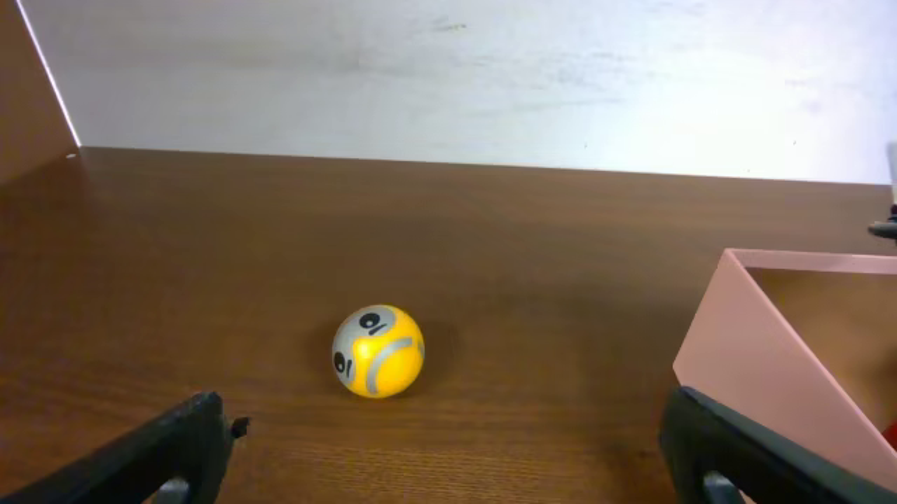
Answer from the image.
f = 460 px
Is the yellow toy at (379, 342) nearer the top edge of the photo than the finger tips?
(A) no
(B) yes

(B) yes

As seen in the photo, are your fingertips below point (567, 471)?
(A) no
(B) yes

(A) no

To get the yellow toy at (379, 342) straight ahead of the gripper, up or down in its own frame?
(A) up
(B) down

(B) down

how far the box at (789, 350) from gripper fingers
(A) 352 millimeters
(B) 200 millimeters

(B) 200 millimeters

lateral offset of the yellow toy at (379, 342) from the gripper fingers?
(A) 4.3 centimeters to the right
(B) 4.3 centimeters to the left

(B) 4.3 centimeters to the left

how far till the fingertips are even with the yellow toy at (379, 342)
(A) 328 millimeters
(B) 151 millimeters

(B) 151 millimeters

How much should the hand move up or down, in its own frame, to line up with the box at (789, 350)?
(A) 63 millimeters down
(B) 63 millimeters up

(A) 63 millimeters down

